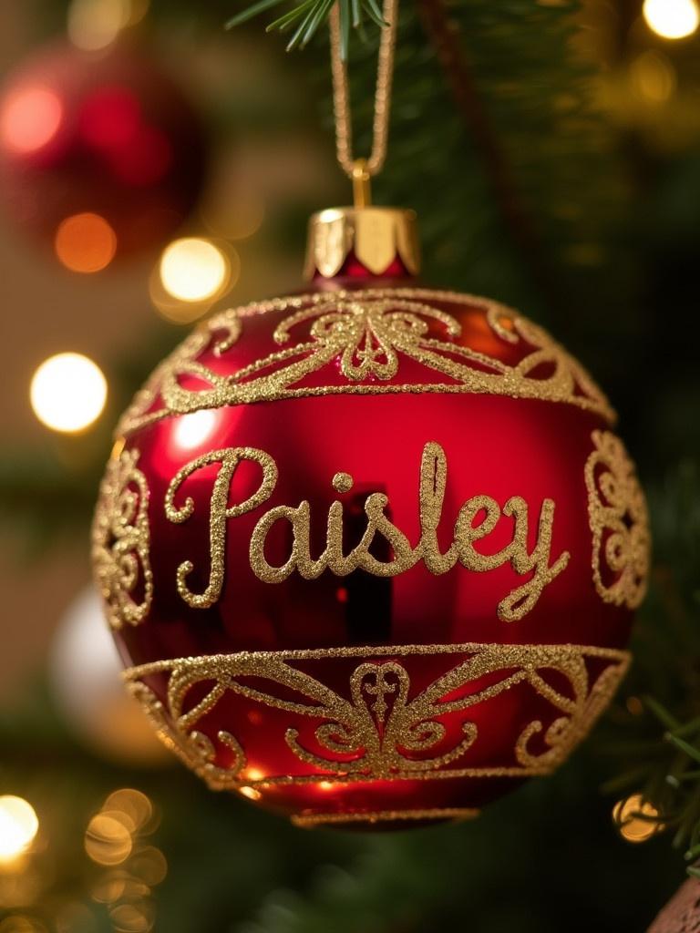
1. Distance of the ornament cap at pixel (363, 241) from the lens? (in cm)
Roughly 30.8 cm.
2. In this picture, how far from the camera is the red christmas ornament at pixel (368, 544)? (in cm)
Roughly 26.8 cm.
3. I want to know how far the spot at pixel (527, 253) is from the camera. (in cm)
Roughly 38.4 cm.
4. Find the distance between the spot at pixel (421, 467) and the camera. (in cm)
Roughly 26.9 cm.
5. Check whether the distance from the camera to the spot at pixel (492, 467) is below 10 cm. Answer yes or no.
No.
